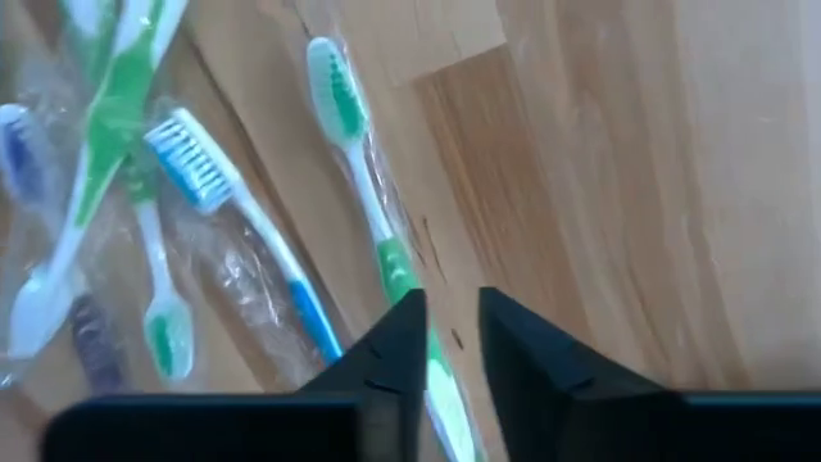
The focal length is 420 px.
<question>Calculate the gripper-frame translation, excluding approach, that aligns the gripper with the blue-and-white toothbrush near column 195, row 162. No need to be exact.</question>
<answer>The offset is 3 inches to the left and 1 inch up.</answer>
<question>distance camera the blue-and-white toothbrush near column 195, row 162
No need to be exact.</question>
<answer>About 5 inches from the camera.</answer>
